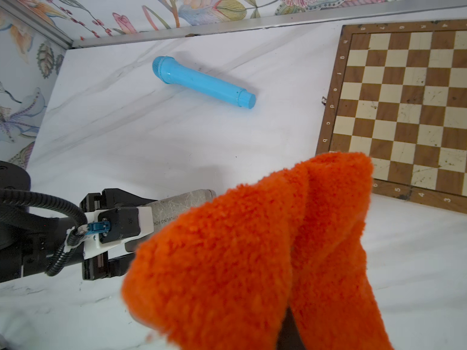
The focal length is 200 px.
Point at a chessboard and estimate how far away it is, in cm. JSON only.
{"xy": [438, 99], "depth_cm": 26.1}
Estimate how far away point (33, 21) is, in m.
0.565
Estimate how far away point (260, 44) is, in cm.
38.5
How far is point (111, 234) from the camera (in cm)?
21.2
